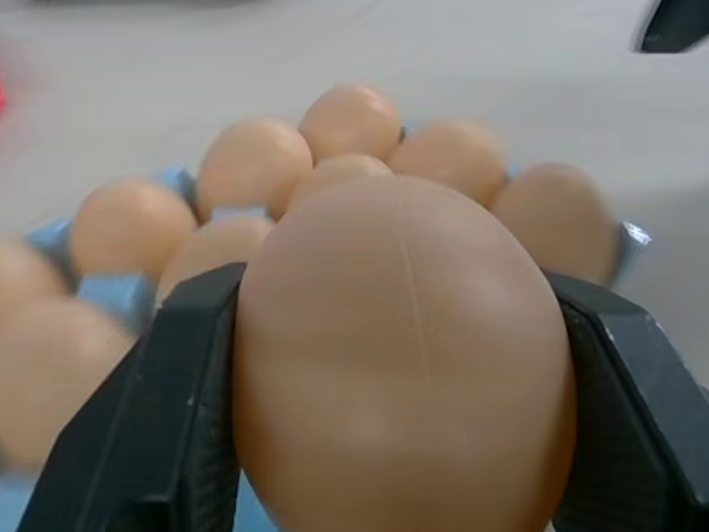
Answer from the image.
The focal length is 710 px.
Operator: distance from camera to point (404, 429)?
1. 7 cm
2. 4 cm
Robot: 1.
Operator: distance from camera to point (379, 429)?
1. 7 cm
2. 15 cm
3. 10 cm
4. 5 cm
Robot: 1.
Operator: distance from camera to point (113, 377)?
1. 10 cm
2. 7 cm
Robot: 2.
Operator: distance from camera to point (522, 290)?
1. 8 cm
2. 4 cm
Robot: 1.
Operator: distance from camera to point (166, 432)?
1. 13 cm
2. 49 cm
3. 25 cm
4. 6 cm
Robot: 4.
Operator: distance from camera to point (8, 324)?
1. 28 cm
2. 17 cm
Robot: 2.
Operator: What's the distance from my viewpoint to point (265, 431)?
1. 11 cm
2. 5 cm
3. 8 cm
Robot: 3.
